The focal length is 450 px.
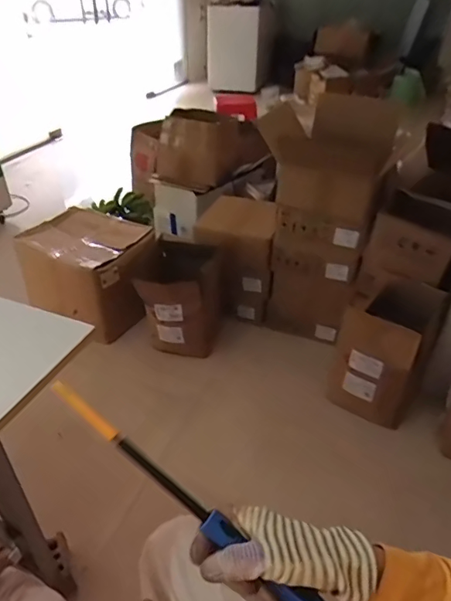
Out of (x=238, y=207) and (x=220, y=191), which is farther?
(x=220, y=191)

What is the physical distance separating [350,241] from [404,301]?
0.909 feet

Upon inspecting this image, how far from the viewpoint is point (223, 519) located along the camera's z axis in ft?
1.242

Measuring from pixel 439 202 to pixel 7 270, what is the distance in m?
2.251

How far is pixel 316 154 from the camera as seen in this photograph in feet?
4.612

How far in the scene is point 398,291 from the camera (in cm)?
157.0

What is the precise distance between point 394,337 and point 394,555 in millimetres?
1000

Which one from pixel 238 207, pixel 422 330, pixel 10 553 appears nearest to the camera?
pixel 10 553

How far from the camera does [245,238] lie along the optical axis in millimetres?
1677

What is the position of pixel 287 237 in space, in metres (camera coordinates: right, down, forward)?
(0.220, -0.223, 1.642)

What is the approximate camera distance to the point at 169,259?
167.1 centimetres

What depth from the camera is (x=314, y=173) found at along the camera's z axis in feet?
4.764

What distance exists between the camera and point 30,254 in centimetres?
166.4

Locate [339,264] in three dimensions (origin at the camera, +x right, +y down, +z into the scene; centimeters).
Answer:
(40.8, -12.7, 165.9)

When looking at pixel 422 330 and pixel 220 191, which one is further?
pixel 220 191

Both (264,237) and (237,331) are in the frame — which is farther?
(237,331)

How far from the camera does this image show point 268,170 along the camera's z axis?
2.617 m

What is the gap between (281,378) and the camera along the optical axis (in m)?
1.706

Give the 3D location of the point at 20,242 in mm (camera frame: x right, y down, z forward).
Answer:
(-780, -221, 1694)

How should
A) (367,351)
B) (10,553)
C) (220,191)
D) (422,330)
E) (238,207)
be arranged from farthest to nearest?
(220,191), (238,207), (422,330), (367,351), (10,553)

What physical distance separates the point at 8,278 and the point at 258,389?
5.656 feet

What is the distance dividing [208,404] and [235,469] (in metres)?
0.252

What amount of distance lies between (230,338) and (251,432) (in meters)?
0.384
